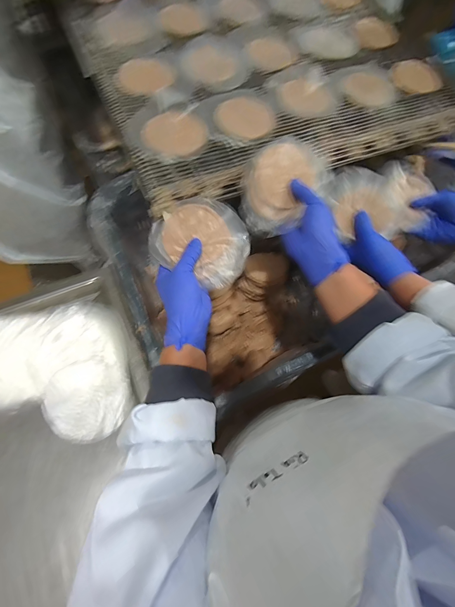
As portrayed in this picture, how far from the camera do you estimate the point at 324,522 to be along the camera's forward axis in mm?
149

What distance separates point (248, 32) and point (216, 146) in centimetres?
27.4

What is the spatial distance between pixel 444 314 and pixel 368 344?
0.323 feet

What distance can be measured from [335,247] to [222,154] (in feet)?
0.706

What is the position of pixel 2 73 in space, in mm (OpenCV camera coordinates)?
(-421, -429, 507)

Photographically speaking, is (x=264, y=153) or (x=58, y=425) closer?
(x=264, y=153)

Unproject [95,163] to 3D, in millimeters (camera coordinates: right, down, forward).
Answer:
(-324, -342, 664)

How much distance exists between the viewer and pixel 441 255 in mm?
694

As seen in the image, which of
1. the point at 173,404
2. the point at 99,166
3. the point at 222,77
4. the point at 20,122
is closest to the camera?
the point at 173,404

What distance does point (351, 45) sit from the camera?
1.686ft

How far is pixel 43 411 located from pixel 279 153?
1.688ft

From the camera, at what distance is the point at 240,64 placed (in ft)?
1.525

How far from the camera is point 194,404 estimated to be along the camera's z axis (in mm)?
287

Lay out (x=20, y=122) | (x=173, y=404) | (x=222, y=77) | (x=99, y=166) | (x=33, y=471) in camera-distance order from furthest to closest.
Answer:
(x=99, y=166) > (x=20, y=122) > (x=222, y=77) > (x=33, y=471) > (x=173, y=404)

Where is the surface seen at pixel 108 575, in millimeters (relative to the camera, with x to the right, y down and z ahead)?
(-79, 181, 181)

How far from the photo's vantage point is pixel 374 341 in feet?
1.018

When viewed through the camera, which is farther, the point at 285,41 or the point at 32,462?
the point at 285,41

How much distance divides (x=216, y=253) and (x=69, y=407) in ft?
1.092

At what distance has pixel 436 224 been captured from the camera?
1.583 feet

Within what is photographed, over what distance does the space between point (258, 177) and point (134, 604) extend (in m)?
0.425

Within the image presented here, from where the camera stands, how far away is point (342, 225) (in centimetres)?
44.1

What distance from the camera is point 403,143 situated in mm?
449

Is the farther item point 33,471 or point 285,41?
point 285,41
